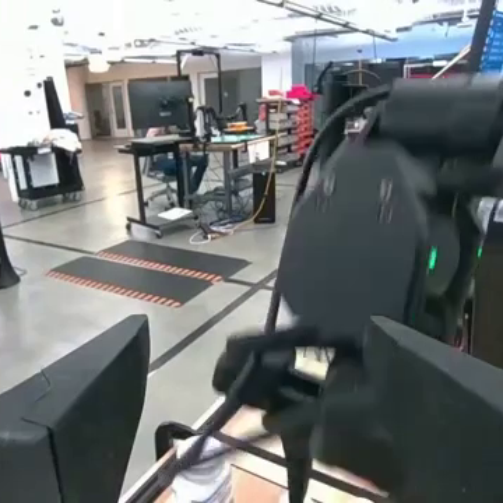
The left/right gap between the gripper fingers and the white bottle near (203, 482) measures 0.023 metres left.
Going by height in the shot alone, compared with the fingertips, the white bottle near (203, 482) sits lower.
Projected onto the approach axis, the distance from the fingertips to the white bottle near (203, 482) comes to 0.186 metres.
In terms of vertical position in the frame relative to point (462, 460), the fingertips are further up.
